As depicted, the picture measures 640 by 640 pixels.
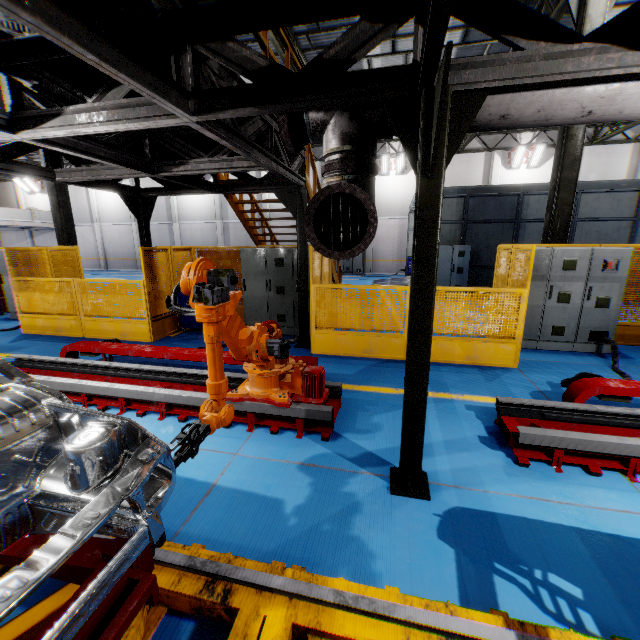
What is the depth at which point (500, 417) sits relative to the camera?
396 cm

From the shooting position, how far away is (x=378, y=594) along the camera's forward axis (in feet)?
6.43

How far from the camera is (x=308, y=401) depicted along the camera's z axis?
3.99 metres

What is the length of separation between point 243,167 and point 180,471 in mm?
4197

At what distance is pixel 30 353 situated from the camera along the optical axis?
23.0ft

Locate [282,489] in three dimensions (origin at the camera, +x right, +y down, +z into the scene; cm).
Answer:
(-36, 164, 309)

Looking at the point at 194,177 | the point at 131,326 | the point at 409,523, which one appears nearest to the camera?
the point at 409,523

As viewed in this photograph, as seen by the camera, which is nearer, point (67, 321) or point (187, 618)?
point (187, 618)

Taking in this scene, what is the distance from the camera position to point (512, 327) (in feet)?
20.9

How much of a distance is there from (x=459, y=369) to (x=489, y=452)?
2.53 metres

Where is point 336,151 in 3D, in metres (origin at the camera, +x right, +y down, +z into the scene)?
(0.14, -1.46, 2.77)

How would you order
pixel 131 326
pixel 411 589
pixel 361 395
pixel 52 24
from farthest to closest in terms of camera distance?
pixel 131 326, pixel 361 395, pixel 411 589, pixel 52 24

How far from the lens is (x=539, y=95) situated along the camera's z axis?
7.80 feet

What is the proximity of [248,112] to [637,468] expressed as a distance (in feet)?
16.5

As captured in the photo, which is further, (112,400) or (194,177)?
(194,177)

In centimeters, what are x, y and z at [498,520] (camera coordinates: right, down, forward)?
(153, 171, 273)

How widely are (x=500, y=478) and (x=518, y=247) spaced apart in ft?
15.4

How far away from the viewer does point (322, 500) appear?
116 inches

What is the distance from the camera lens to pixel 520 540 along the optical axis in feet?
8.37

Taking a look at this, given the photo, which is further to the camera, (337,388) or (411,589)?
(337,388)

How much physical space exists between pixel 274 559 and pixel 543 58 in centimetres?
408

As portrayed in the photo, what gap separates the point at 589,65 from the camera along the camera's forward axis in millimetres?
2174

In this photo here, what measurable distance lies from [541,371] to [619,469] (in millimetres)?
2771
